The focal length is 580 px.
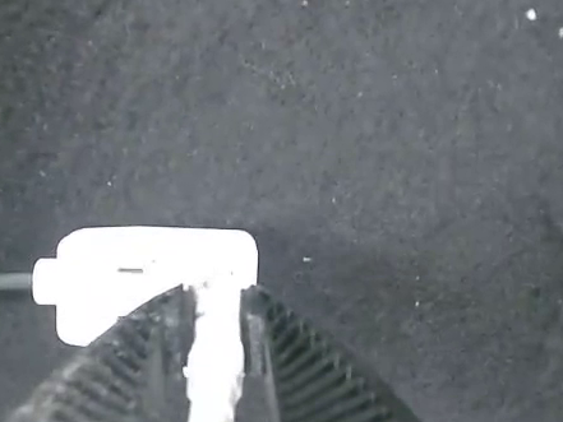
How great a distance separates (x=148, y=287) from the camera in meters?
0.140

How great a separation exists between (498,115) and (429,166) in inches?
0.75

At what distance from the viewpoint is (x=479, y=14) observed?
0.132m

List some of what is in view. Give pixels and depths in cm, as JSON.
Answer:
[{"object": "socket", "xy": [146, 273], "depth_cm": 14.0}, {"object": "plug", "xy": [212, 369], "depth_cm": 12.1}]

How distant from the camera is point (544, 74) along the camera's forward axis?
0.448ft

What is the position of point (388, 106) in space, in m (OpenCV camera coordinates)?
(0.025, -0.024, 0.138)

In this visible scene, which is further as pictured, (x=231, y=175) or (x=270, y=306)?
(x=231, y=175)

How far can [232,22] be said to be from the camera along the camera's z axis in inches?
5.18

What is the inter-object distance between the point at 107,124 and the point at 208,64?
1.11 inches

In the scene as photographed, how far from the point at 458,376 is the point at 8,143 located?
13.0 cm

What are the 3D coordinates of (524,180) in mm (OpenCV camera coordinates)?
(58, -7, 143)

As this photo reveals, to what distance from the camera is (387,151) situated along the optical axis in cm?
14.1

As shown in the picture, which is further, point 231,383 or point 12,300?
point 12,300

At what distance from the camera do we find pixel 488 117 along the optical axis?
13.9cm

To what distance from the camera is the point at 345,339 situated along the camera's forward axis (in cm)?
15.4

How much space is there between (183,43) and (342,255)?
0.064 metres

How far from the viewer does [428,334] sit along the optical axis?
15.4 centimetres
